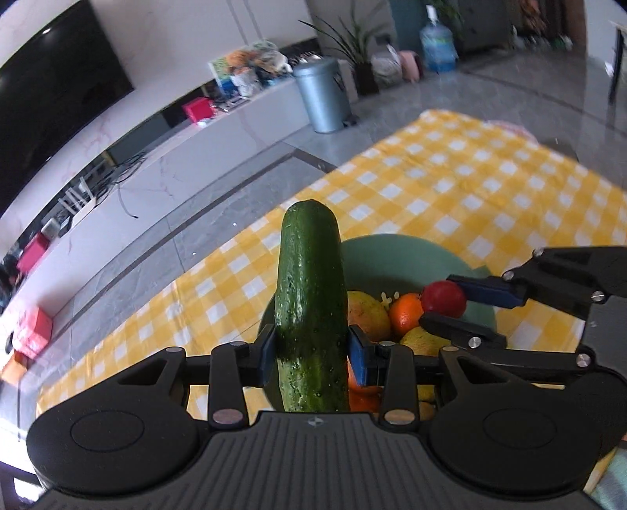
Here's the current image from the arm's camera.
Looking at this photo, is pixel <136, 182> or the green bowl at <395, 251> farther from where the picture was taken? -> Pixel <136, 182>.
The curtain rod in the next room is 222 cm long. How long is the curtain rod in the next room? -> The curtain rod is 222 cm long.
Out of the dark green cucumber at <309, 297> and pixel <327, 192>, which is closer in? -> The dark green cucumber at <309, 297>.
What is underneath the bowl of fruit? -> A yellow and white checked tablecloth
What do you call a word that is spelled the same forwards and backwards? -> It is called a palindrome.
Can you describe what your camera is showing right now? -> A black gripper is holding a cucumber over a table with a checked cloth and a bowl of fruit, in a room with a television and a grey tiled floor.
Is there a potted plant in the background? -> Yes, there is a potted plant with long leaves in the background.
